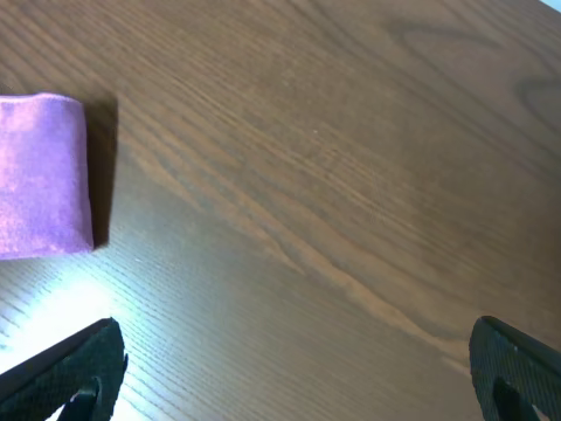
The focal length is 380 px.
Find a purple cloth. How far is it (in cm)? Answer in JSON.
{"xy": [15, 161], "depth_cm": 29.5}
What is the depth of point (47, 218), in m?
0.299
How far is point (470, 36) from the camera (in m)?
0.364
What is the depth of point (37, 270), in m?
0.326
